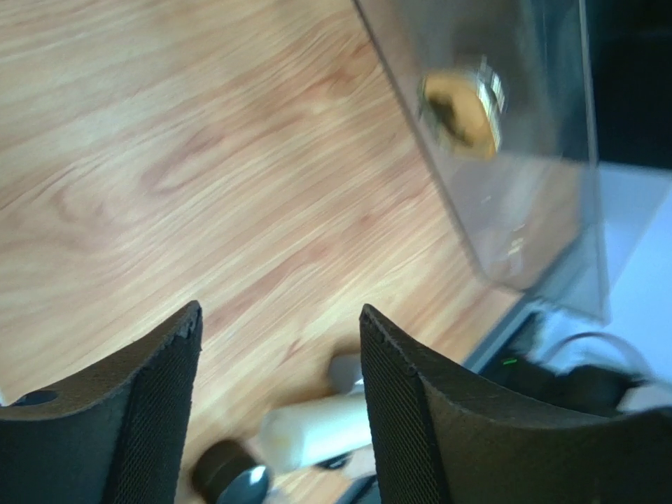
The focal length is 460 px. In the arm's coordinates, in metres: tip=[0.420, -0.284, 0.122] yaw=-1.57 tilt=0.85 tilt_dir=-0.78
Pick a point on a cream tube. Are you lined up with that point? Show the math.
Cream tube: pixel (318, 429)
Spot straight below the gripper: (147, 241)
Offset right in the picture ≈ 0.100 m
Offset up in the picture ≈ -0.147 m
Picture right, in the arm's axes = (cos(yaw), sin(yaw)) = (cos(-1.57), sin(-1.57)) = (0.001, -1.000)
Picture up, in the arm's axes = (-sin(yaw), cos(yaw)) = (1.000, 0.001)
Move = offset right × picture right + offset up × picture up = 0.100 × (0.001, -1.000) + (-0.147) × (1.000, 0.001) = (-0.147, -0.100) m
Target = tip + move = (0.420, -0.284) + (-0.147, -0.100) = (0.273, -0.384) m
Distance to move = √((-0.147)² + (-0.100)²) = 0.178 m
Lined up (within 0.02 m)? 0.178 ≥ 0.02, so no
